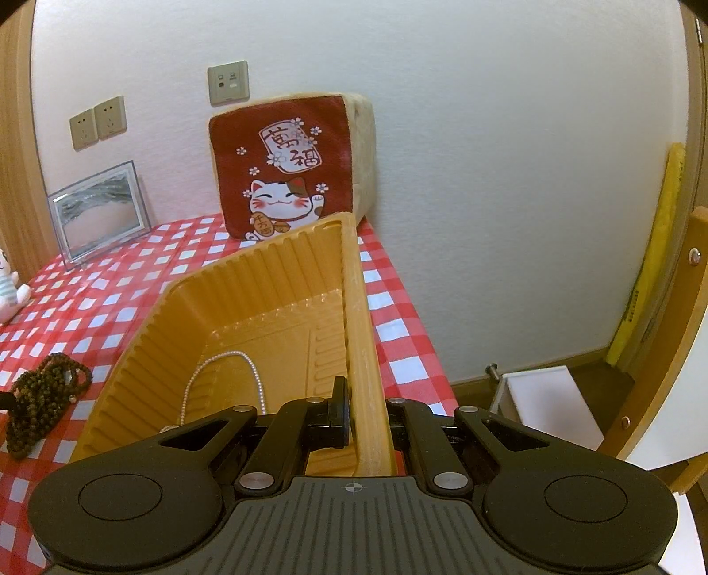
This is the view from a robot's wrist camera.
What's the camera depth reading for the spot at pixel (148, 201) (m)? Digits only.
Answer: 0.647
How far away from the viewer does the yellow ribbed tray at pixel (266, 282) sit (m)? Digits only.
Answer: 0.301
What's the depth to the white box at pixel (549, 407) (m)? Digits only.
Answer: 0.735
